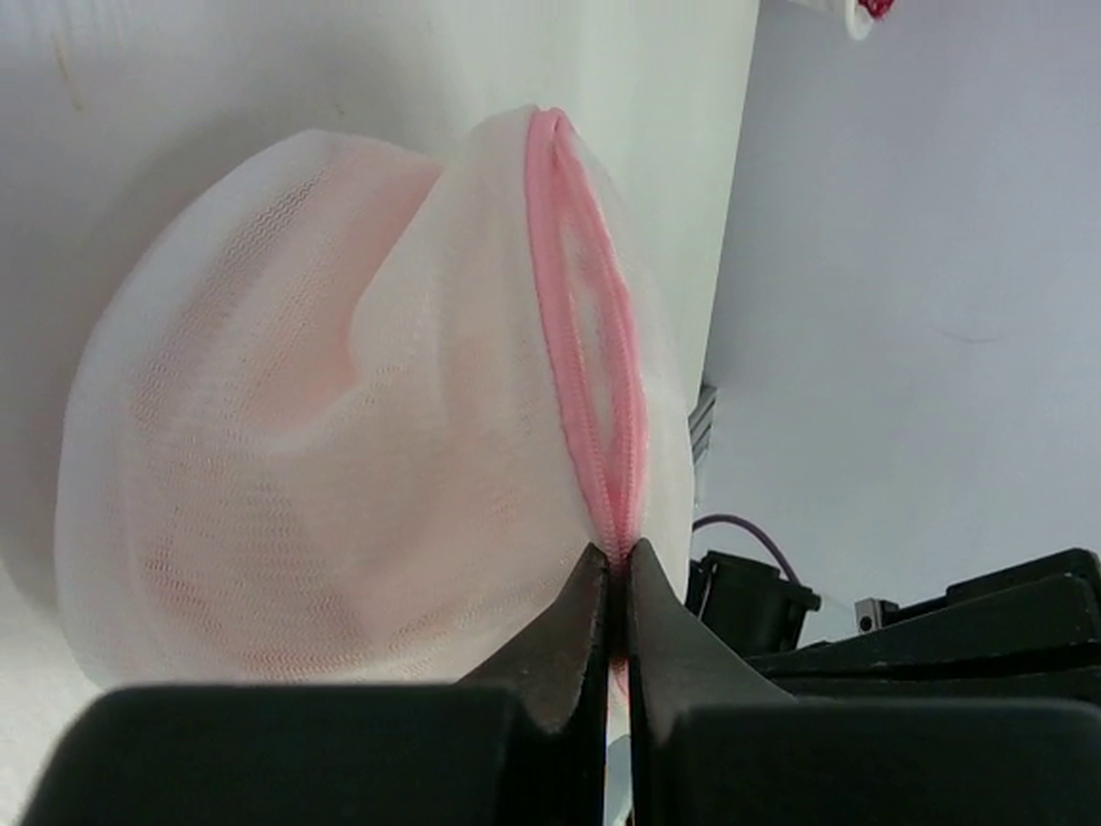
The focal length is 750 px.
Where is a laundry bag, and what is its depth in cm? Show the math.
Location: (375, 387)
Edge pixels: (66, 438), (675, 374)
Span in pixels = sqrt((675 - 66)^2 + (438 - 374)^2) = 612 px
Real span: about 12.5 cm
Depth = focal length * real span / span in pixels = 750 * 12.5 / 612 = 15.3 cm
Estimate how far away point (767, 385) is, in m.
0.80
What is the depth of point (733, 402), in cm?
82.5
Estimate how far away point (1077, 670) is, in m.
0.21
